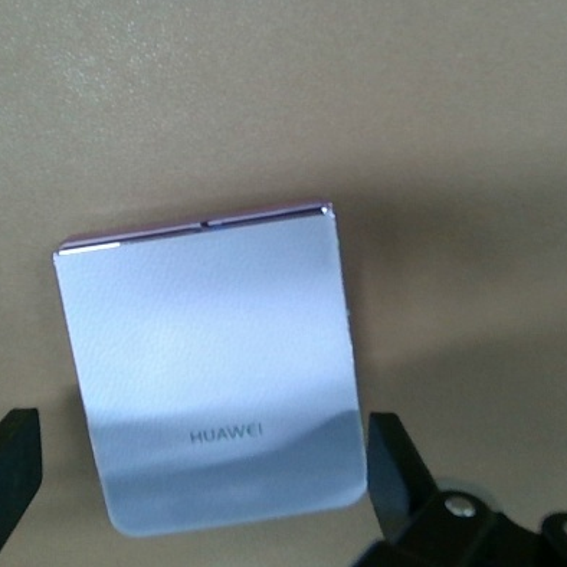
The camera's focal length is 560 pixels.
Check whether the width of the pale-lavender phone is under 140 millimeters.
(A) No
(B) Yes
(B) Yes
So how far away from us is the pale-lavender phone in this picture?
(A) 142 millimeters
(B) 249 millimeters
(A) 142 millimeters
